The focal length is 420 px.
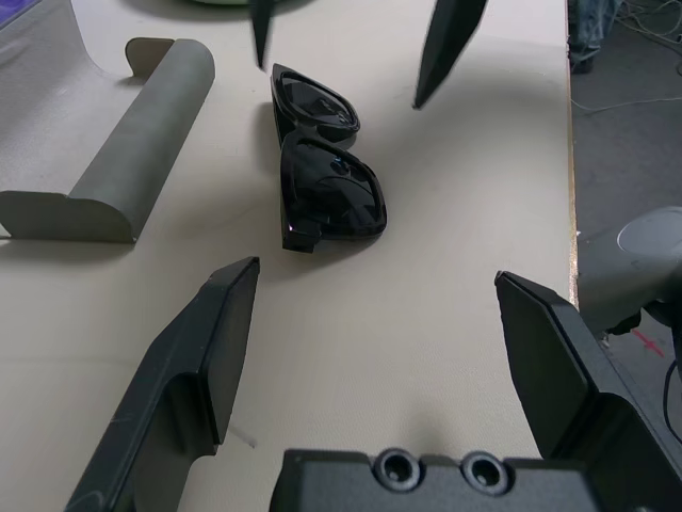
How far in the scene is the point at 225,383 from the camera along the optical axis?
94 mm

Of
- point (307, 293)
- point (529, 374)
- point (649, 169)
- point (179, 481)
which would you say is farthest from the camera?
point (649, 169)

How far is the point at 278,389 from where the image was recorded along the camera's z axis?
0.152 m

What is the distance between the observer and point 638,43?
204.0 centimetres

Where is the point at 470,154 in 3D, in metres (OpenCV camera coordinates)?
(0.076, -0.060, 0.247)

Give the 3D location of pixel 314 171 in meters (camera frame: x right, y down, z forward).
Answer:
(-0.012, -0.040, 0.200)

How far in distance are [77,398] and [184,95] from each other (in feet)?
0.566

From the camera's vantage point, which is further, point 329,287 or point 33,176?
point 33,176

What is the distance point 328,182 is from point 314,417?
105 mm

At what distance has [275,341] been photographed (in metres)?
0.164

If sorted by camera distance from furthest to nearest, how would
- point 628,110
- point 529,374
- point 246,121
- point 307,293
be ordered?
1. point 628,110
2. point 246,121
3. point 307,293
4. point 529,374

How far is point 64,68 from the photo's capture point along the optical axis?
0.258 meters

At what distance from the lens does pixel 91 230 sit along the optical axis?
187mm

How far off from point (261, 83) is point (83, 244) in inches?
6.51

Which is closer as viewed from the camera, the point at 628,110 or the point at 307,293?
the point at 307,293

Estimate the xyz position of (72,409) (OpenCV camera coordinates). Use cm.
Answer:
(-9.2, 5.3, 14.4)

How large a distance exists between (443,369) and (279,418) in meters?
0.063

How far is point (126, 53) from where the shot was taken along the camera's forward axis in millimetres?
279

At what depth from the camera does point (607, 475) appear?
0.078m

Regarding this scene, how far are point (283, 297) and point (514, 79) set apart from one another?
0.817 ft

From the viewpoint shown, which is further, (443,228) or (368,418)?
(443,228)

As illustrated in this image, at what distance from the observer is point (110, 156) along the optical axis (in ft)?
0.626

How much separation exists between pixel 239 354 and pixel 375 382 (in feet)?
0.214
